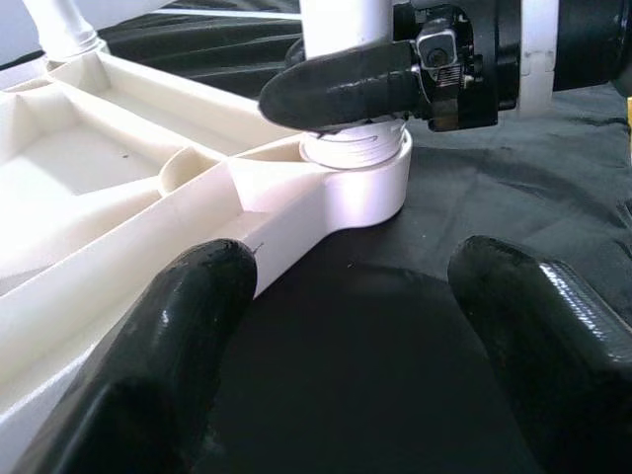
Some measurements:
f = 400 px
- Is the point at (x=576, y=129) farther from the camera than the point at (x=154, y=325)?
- yes
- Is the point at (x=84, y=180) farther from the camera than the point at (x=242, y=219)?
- yes
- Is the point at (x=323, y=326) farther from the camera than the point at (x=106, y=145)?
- no
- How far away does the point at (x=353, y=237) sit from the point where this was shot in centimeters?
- Estimated at 20.5 centimetres.
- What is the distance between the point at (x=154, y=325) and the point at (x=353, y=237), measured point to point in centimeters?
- It comes to 14.9 centimetres.
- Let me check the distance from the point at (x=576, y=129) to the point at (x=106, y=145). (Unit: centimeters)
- That's roughly 30.6 centimetres.
